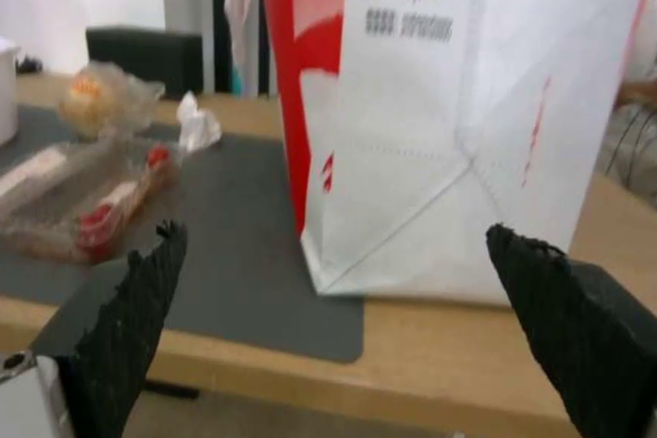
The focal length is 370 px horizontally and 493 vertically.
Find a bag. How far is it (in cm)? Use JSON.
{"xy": [467, 116], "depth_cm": 25.4}
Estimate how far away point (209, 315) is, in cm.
28.2
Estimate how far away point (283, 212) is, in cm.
41.9
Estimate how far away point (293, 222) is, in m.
0.406
